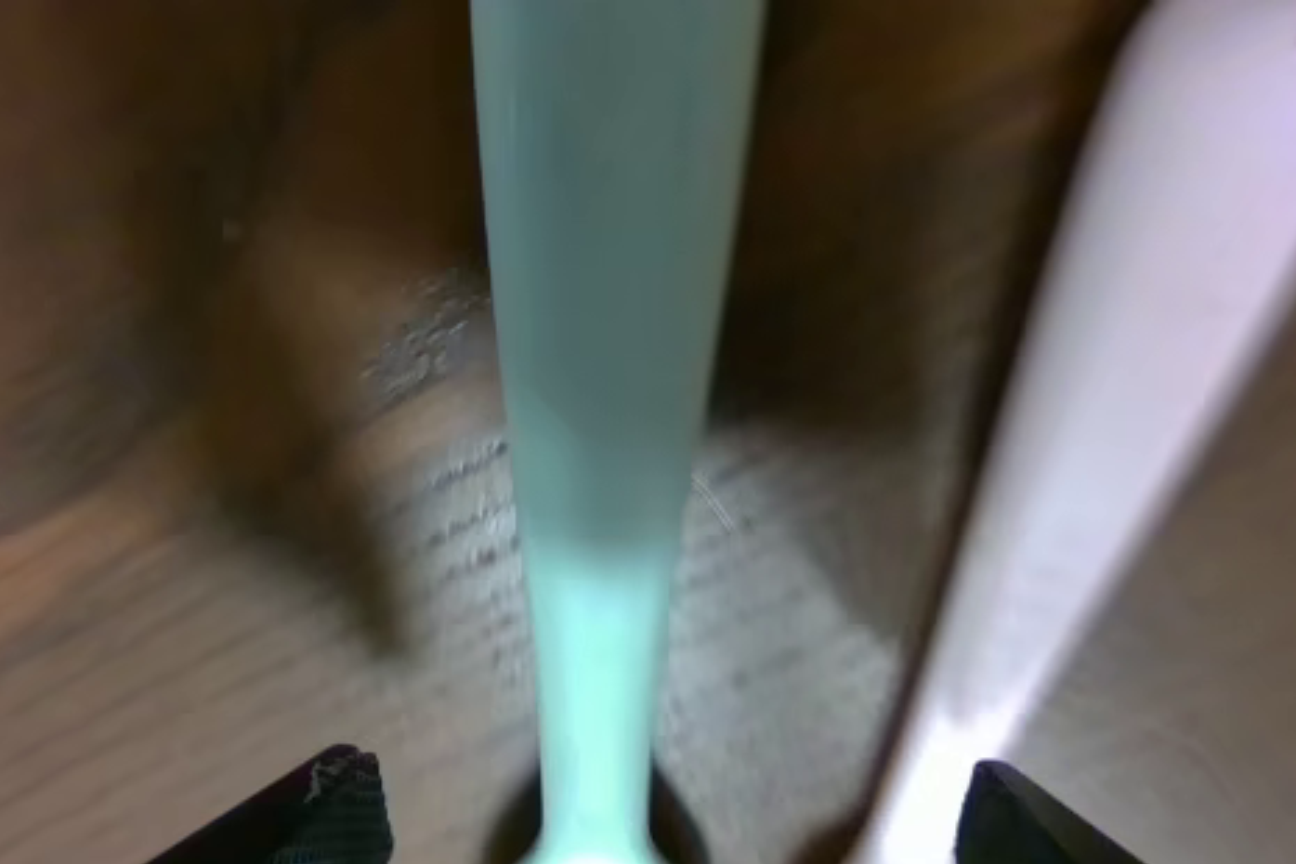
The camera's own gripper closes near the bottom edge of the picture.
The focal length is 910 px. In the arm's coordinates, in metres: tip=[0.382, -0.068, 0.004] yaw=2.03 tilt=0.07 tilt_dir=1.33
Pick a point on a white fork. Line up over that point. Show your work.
White fork: at (1261, 82)
Where the gripper would land: (654, 748)
Gap right in the picture ≈ 0.050 m
Gap up in the picture ≈ 0.071 m
Picture right, in the arm's axes = (cos(yaw), sin(yaw)) = (cos(2.03), sin(2.03)) = (-0.443, 0.896)
Picture up, in the arm's axes = (-sin(yaw), cos(yaw)) = (-0.896, -0.443)
Move = gap right × picture right + gap up × picture up = 0.050 × (-0.443, 0.896) + 0.071 × (-0.896, -0.443) = (-0.086, 0.013) m
Goal = tip + move = (0.382, -0.068) + (-0.086, 0.013) = (0.296, -0.055) m
Length of the move = √((-0.086)² + 0.013²) = 0.087 m
Lined up before moving (within 0.02 m)? 0.087 ≥ 0.02, so no
